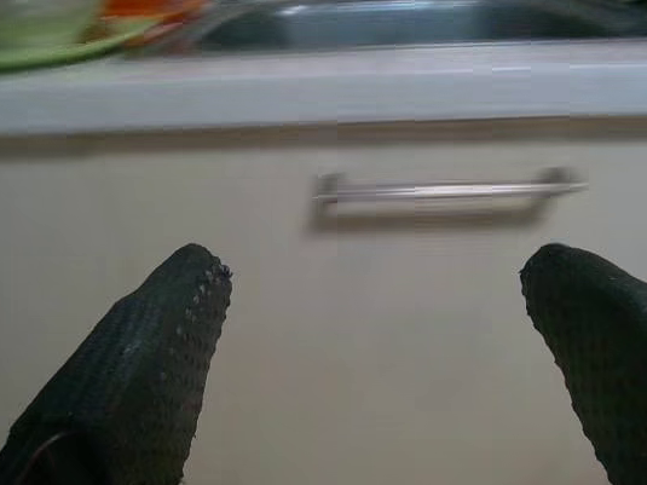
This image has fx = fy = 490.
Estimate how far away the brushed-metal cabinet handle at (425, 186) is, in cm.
40.0
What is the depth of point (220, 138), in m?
0.37
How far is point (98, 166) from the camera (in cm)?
38.8
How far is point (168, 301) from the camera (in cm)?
7.7
